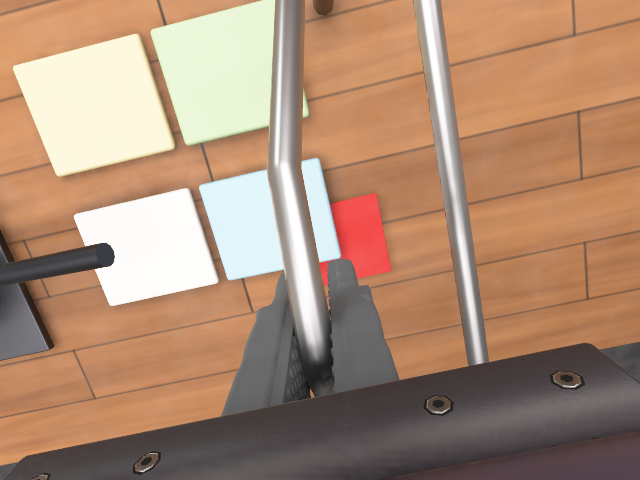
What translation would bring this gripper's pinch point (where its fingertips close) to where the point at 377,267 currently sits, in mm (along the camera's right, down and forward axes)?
(64, 8, 246)

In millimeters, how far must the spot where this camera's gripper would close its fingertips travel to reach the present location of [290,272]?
63

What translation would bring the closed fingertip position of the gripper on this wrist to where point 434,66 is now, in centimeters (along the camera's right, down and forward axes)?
(5.2, -10.1, -0.8)

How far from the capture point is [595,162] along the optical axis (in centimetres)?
40.3

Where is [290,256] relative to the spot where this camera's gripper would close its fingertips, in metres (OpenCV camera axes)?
(-0.010, -0.017, -0.061)

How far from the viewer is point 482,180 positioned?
40.8 cm

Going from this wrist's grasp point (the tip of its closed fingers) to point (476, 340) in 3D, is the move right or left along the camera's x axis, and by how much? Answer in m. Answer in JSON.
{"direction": "right", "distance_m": 0.086}

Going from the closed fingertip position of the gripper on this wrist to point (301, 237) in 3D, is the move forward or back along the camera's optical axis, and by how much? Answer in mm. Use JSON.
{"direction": "back", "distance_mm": 60}

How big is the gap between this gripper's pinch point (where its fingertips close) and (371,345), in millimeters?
82

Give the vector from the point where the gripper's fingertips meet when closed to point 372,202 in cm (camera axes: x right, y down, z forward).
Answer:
(5.5, -6.2, 22.6)

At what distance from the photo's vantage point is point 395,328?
455mm

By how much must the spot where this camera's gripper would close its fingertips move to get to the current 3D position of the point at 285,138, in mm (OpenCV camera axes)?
(-12, -56, -55)

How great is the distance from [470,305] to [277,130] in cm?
14.2

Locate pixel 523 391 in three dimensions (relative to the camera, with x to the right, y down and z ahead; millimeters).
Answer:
(33, 24, 62)

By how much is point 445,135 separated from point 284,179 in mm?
96

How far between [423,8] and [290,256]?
12.9 cm

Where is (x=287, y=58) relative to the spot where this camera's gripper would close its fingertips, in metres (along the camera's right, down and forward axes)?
(-0.012, -0.087, -0.047)

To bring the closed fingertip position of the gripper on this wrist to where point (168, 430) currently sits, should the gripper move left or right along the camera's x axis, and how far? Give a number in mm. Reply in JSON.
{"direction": "left", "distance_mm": 29}

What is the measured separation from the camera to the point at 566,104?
15.26 inches

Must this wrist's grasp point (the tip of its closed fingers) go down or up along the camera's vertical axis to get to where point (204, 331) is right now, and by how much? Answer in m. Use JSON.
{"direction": "down", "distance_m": 0.085}
